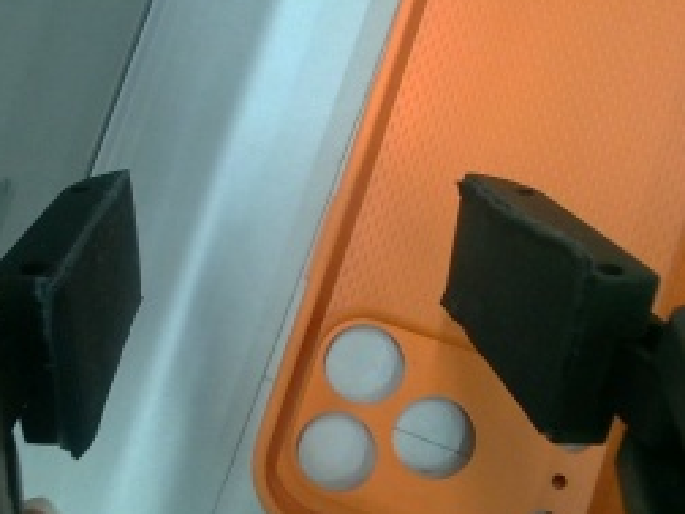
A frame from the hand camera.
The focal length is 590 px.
**i need the depth for point column 371, row 265
Report lengths in inches. Answer in JSON.**
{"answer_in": 5.0}

**Say the depth of point column 651, row 248. Report lengths in inches. Answer in JSON.**
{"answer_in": 5.0}

**what is distance of point column 20, row 31 to the camera
Report lengths in inches. Answer in JSON.**
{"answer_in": 5.2}

**I want to know how far point column 680, row 134 is from the camera. Report lengths in inches. Answer in JSON.**
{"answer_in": 5.1}

**Estimate the distance between the camera and point column 308, row 292. Report lengths in inches. Answer in JSON.**
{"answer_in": 4.6}

**From where this photo was taken, how far away is point column 1, row 121, in inches? Answer in JSON.**
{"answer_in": 5.1}

**Point column 1, row 172 is how far from the camera, in inches? Answer in JSON.**
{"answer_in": 5.1}

